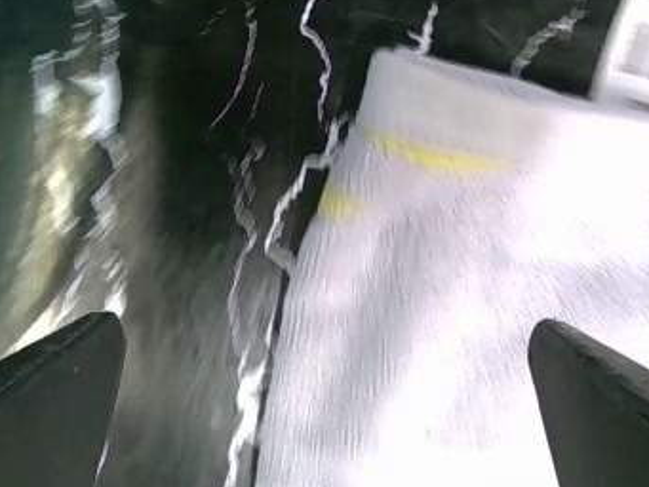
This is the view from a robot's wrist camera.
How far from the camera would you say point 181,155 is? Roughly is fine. approximately 19 cm
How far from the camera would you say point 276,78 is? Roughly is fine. approximately 18 cm
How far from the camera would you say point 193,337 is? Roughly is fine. approximately 20 cm
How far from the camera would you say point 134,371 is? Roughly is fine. approximately 20 cm
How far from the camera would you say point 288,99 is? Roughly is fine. approximately 18 cm
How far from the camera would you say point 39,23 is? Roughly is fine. approximately 17 cm
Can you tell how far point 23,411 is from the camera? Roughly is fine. approximately 10 cm
